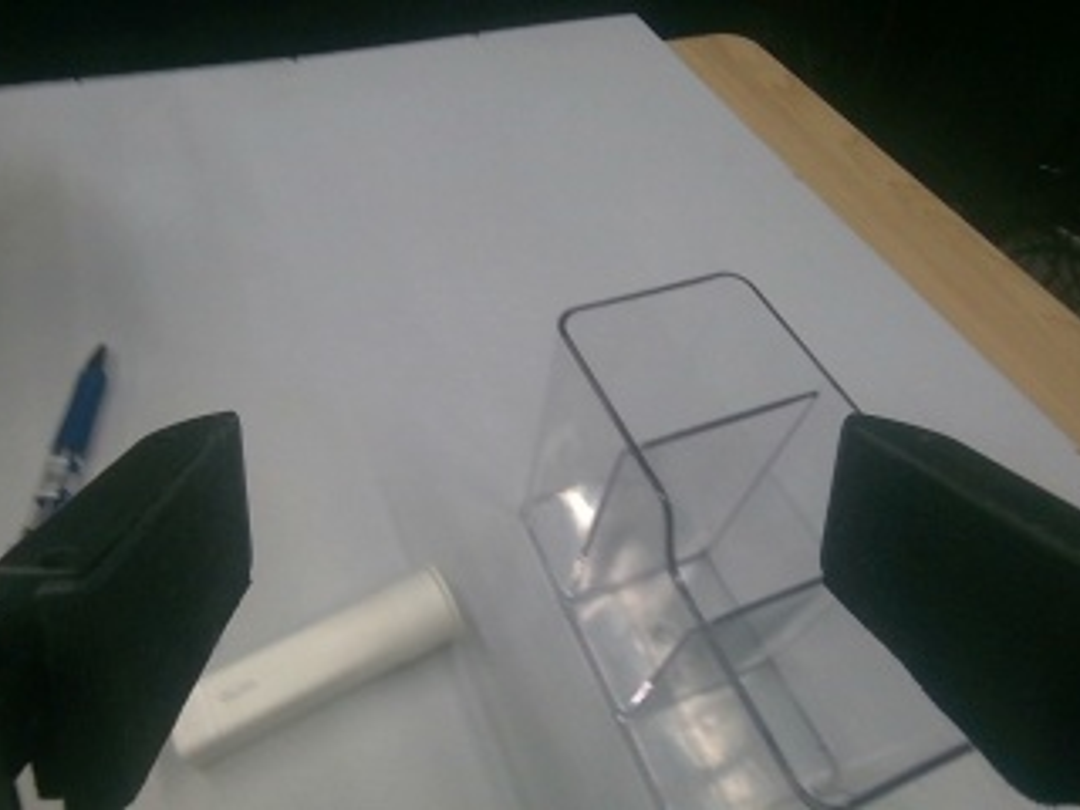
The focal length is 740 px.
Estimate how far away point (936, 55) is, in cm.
125.9
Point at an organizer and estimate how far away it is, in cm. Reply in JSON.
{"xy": [656, 565], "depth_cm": 17.9}
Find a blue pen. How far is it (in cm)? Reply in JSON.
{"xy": [75, 430], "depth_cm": 27.8}
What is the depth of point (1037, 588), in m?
0.07
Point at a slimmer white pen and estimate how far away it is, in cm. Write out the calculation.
Position in the image: (403, 622)
Opposite edges: (294, 635), (326, 698)
Size in pixels = √((326 - 294)² + (698 - 635)²) = 71 px
True size ≈ 2.1 cm
Depth = focal length × true size / size in pixels = 740 × 2.1 / 71 = 21.9 cm
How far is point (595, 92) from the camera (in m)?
0.47
